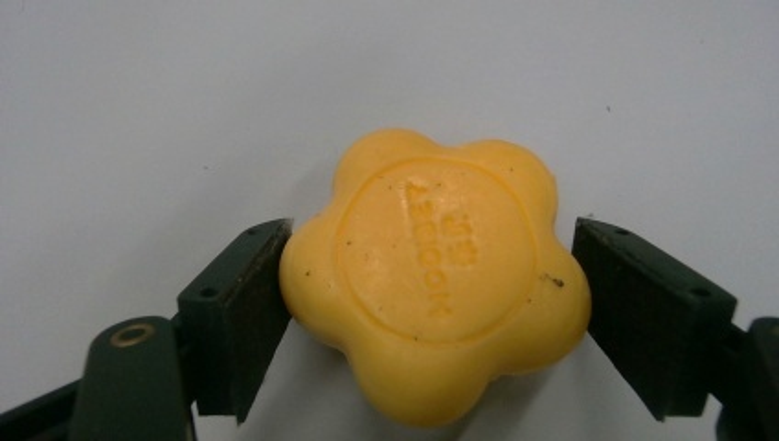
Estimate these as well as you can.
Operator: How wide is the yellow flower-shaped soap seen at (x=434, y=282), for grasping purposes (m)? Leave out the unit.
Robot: 0.055
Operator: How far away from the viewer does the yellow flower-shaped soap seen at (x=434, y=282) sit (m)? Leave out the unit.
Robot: 0.069
